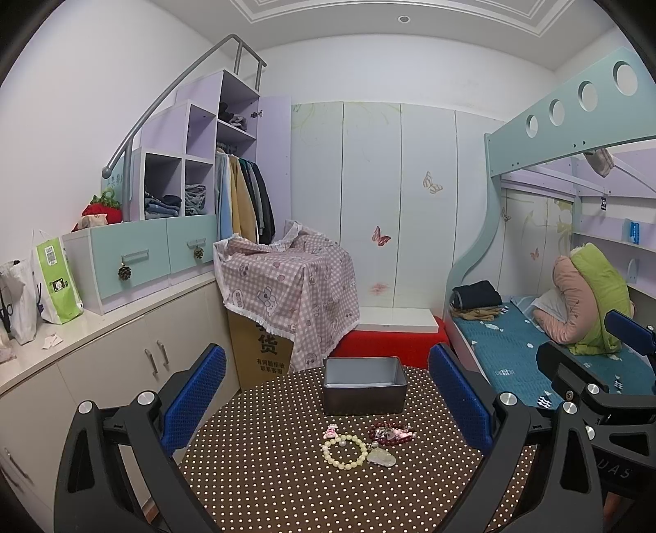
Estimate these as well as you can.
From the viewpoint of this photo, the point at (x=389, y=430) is 0.35 m away.
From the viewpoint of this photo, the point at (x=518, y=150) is 0.97 m away.
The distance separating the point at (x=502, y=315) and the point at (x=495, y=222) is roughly 0.65 m.
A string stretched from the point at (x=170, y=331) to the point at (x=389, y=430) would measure 0.86 m.
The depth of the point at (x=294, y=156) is 1.68 m.
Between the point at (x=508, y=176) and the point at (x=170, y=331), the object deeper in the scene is the point at (x=508, y=176).
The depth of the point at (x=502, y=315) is 1.43 m.
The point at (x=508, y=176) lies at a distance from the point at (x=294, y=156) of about 1.56 m.
